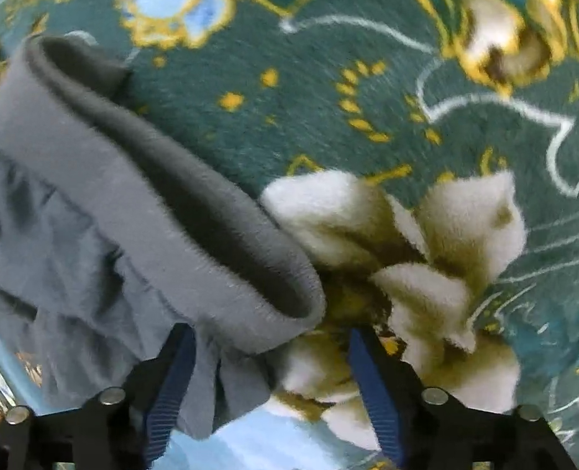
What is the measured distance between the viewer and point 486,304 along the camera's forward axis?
0.12m

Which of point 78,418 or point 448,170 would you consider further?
point 448,170

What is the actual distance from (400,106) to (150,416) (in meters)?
0.13

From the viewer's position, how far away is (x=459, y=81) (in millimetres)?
104

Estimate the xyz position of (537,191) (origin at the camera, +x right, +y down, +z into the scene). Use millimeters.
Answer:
(93, -16, 102)

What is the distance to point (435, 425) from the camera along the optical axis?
7.0 centimetres

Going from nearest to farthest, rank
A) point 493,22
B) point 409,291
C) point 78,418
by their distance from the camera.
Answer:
point 78,418, point 493,22, point 409,291

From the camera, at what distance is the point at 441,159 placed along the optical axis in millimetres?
115

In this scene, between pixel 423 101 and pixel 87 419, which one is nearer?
pixel 87 419

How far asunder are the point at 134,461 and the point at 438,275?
0.403 ft

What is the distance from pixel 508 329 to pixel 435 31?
12.3 cm

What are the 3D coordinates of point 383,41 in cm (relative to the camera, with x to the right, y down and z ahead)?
(3.6, -7.2, 11.0)

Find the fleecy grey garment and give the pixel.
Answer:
[86,205]

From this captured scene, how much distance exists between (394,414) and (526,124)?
0.350 ft

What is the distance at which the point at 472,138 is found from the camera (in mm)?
108

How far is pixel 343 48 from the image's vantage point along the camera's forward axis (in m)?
0.12

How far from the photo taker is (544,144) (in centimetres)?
9.6

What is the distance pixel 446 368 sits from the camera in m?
0.13
